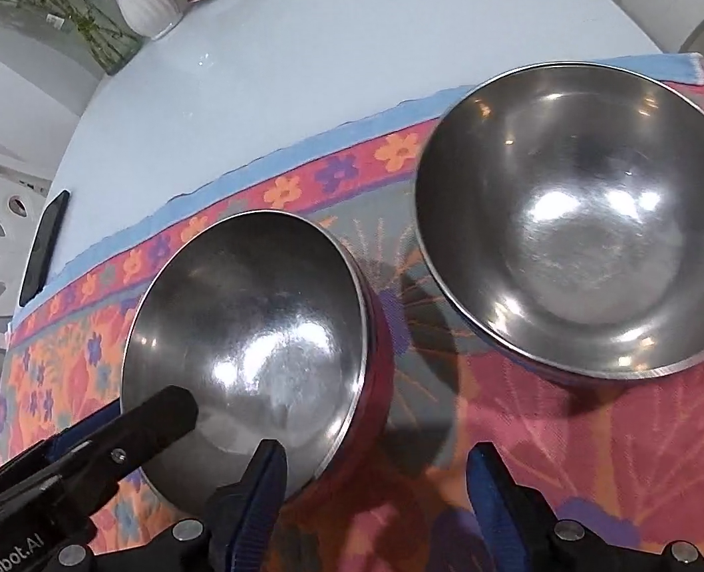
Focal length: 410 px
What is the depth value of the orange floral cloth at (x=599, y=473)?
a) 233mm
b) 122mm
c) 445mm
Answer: b
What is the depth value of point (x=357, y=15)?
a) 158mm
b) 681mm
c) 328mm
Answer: c
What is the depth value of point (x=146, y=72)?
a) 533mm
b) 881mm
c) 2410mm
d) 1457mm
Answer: a
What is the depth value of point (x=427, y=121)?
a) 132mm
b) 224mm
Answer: b
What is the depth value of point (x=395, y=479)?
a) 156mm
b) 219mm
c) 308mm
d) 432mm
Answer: a
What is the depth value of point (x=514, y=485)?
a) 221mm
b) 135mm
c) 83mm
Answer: c
